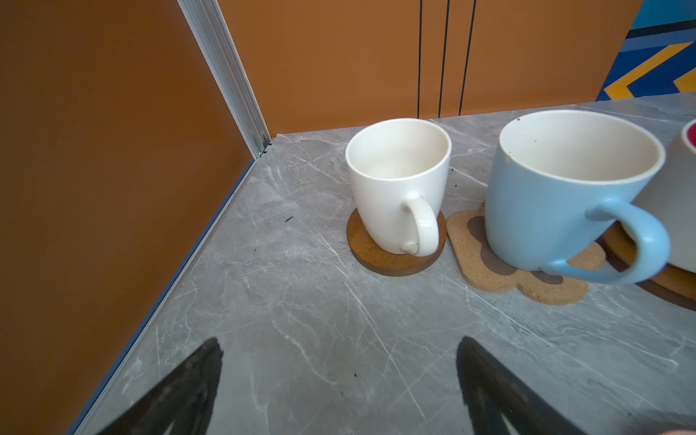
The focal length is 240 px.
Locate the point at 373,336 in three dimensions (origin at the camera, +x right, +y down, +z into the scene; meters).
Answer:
(0.030, 0.100, 0.212)

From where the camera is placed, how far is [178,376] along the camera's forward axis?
73 millimetres

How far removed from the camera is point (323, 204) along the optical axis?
339 millimetres

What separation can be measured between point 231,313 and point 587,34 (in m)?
0.585

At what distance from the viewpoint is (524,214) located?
17.2 centimetres

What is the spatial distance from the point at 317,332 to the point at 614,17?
1.774 ft

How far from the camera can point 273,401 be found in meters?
0.194

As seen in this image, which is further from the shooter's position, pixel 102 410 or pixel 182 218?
pixel 182 218

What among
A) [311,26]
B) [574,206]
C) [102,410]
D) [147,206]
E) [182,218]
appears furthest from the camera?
[311,26]

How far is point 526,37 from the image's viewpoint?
14.30 inches

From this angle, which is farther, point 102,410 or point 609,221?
point 102,410

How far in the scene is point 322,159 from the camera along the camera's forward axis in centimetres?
41.9

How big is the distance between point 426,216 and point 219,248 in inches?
10.83

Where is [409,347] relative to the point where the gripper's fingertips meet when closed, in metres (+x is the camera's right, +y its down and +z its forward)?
(0.058, 0.052, 0.106)

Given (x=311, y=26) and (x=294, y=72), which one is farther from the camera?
(x=294, y=72)

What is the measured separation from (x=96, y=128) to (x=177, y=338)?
0.233m

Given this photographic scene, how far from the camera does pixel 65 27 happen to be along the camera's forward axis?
0.808ft

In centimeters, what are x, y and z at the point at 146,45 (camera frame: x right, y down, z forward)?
(-25.7, -20.9, 32.6)

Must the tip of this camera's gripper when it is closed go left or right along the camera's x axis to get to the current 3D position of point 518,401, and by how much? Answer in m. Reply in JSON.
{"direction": "right", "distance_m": 0.048}

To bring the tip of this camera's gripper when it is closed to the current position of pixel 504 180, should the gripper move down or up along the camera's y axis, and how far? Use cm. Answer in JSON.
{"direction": "up", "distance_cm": 7.3}

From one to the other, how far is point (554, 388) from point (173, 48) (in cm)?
55.8

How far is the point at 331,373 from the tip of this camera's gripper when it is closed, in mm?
127

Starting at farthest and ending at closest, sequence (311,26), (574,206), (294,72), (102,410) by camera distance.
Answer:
(294,72) → (311,26) → (102,410) → (574,206)

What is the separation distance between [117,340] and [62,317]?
6.5cm

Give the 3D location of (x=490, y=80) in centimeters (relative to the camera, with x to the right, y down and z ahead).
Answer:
(25.4, -20.9, 40.9)

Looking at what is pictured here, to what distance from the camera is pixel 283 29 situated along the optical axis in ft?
1.349

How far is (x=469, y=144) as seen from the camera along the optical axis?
0.366m
